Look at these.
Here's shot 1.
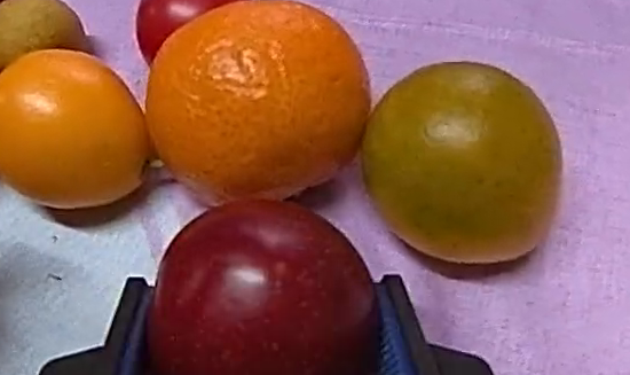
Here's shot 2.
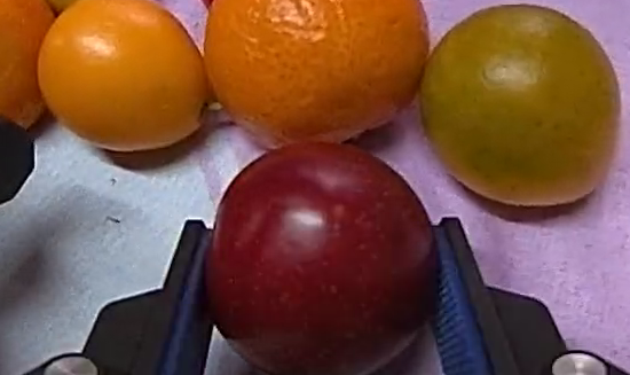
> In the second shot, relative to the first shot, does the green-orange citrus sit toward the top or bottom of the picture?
Top.
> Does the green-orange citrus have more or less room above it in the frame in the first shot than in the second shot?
More.
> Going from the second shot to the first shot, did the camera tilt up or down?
Up.
